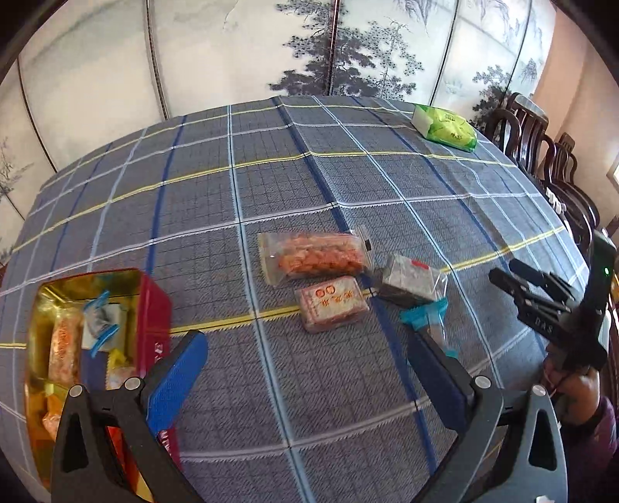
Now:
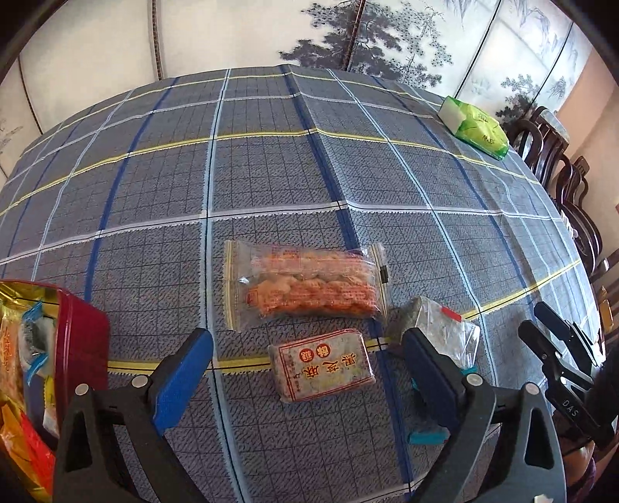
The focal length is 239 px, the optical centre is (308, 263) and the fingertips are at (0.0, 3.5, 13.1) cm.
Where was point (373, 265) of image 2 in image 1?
[359, 239]
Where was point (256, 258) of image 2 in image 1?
[280, 241]
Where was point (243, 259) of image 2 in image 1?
[271, 243]
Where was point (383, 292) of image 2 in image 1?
[369, 256]
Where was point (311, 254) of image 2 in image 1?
[316, 235]
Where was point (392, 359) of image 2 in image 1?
[383, 302]
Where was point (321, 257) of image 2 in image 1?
[323, 236]
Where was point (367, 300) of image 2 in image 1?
[356, 258]
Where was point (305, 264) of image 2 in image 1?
[313, 242]
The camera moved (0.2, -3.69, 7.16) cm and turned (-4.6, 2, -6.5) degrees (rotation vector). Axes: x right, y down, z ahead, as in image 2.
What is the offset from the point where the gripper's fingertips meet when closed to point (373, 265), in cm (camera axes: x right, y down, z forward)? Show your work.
Match in image 1: (359, 239)
Lens distortion: small
With the camera's turn undone = (359, 239) rotated by (4.6, -2, 6.5) degrees = (354, 225)
Disparity in y = 225 − 265 = -40 px
Pixels from centre = 225 − 263 = -38 px
Depth = (focal length × move down − pixels from centre × move ahead) ÷ disparity = (239 × (-3.69) − (-38) × 7.16) ÷ (-40) = (-881.91 − (-272.08)) ÷ (-40) = -609.83 ÷ (-40) = 15.2 cm
Right of the camera ≈ 4.3 cm
Down from the camera ≈ 0.1 cm
From the fingertips = (right, down, depth) − fingertips = (4.3, 0.1, 15.2) − (0.0, 3.5, 13.1) = (4.3, -3.4, 2.1) cm
If I closed now, would that point be between the fingertips? no
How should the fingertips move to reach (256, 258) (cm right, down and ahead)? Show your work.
Match in image 1: (280, 241)
Lens distortion: small
With the camera's turn undone = (280, 241) rotated by (4.6, -2, 6.5) degrees = (275, 218)
Disparity in y = 218 − 258 = -40 px
Pixels from centre = 218 − 263 = -45 px
Depth = (focal length × move down − pixels from centre × move ahead) ÷ disparity = (239 × (-3.69) − (-45) × 7.16) ÷ (-40) = (-881.91 − (-322.2)) ÷ (-40) = -559.71 ÷ (-40) = 14.0 cm
Right of the camera = (x − centre x) × depth ÷ focal length = (256 − 308) × 14.0 ÷ 239 = -3.0 cm
Down from the camera = (y − centre y) × depth ÷ focal length = (258 − 263) × 14.0 ÷ 239 = -0.3 cm
From the fingertips = (right, down, depth) − fingertips = (-3.0, -0.3, 14.0) − (0.0, 3.5, 13.1) = (-3.0, -3.8, 0.9) cm
If I closed now, would that point be between the fingertips? no
